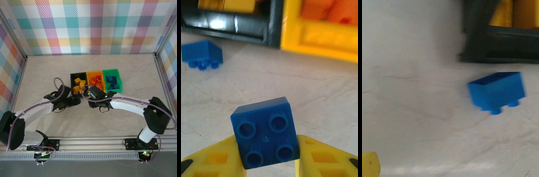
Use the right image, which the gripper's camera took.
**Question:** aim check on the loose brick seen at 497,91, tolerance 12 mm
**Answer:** no

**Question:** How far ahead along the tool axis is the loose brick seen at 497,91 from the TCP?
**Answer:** Approximately 0.043 m.

